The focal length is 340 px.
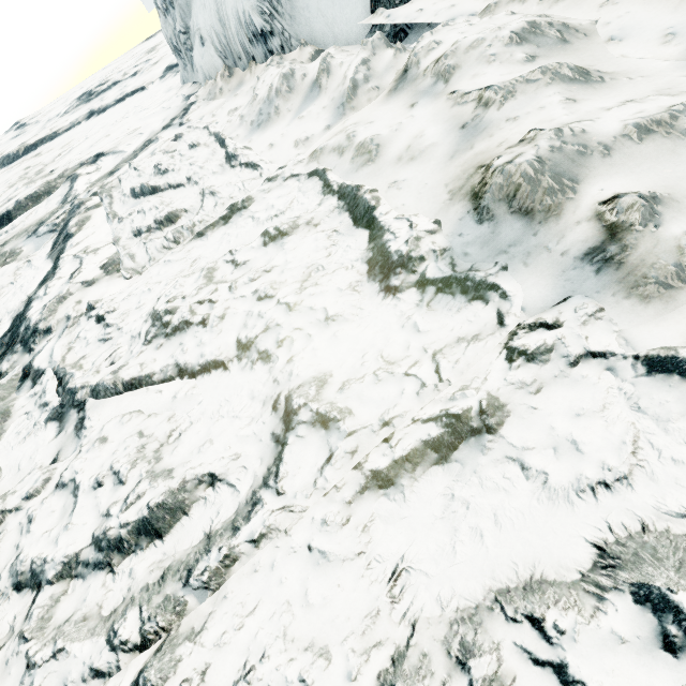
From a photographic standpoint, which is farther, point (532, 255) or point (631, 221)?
point (532, 255)

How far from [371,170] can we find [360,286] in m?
2.68

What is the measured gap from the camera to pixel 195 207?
829 centimetres

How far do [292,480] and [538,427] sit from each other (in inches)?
98.7

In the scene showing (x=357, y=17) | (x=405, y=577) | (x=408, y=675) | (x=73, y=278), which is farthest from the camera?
(x=357, y=17)

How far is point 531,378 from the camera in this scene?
338cm

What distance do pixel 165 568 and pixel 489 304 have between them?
465 centimetres

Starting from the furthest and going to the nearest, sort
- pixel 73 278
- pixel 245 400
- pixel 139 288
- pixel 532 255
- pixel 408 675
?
pixel 73 278 > pixel 139 288 > pixel 245 400 > pixel 532 255 > pixel 408 675

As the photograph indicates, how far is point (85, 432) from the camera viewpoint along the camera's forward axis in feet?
17.2

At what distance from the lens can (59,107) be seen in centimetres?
2514

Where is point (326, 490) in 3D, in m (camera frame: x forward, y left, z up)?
(3.59, 0.17, -1.54)

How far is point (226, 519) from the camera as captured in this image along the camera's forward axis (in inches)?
149

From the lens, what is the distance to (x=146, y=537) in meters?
3.97

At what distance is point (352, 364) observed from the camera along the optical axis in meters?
4.23

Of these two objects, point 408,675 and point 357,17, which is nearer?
point 408,675

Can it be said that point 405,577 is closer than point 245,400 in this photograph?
Yes

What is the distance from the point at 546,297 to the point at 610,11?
6128mm

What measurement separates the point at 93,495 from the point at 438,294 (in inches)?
204

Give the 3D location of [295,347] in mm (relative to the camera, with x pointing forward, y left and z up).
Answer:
(4758, 662, -67)

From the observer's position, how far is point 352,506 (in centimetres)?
337

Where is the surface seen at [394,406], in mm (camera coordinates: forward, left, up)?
(3754, -569, -698)

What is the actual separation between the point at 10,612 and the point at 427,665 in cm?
497

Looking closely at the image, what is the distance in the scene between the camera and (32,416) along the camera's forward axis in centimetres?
603
